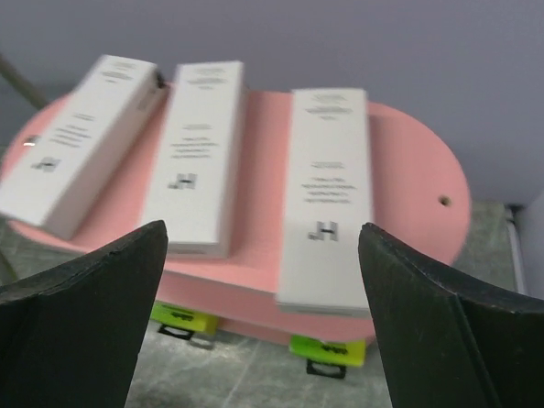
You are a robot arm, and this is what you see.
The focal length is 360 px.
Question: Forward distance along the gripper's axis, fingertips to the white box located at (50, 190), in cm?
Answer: 8.3 centimeters

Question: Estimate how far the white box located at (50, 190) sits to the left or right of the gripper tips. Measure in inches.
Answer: Left by 6.2 inches

